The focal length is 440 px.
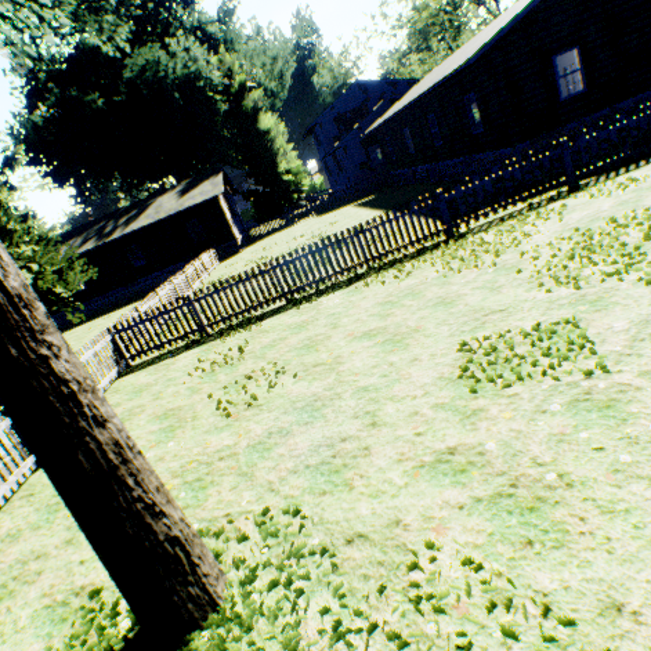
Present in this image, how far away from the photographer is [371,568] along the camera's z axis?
3.41 m

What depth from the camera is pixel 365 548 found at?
11.8 ft

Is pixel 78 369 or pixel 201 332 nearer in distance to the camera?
pixel 78 369

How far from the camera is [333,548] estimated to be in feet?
12.2

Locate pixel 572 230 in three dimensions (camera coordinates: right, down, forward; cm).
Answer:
(495, -191, 911)

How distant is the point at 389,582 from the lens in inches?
128

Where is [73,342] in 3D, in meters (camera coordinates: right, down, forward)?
(-13.29, 0.89, 22.80)

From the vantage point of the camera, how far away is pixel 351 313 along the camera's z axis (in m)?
9.52

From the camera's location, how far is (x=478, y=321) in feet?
22.3

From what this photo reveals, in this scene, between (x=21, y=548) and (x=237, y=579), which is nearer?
(x=237, y=579)

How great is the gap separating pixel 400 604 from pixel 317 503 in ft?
4.62

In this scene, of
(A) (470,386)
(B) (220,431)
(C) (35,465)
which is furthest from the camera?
(C) (35,465)

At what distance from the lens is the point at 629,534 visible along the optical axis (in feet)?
9.69

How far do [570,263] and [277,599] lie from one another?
688cm

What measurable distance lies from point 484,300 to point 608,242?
7.82ft

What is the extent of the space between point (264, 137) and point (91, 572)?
40833 millimetres

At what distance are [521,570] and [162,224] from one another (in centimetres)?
3375

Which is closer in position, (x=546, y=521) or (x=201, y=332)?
(x=546, y=521)

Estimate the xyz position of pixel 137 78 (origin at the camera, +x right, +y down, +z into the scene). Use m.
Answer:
(-17.25, -22.57, 40.13)

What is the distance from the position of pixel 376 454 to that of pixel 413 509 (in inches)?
37.2

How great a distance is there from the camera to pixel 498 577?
9.82 feet

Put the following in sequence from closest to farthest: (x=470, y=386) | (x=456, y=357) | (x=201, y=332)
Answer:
1. (x=470, y=386)
2. (x=456, y=357)
3. (x=201, y=332)

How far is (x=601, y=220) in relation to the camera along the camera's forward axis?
8995 millimetres
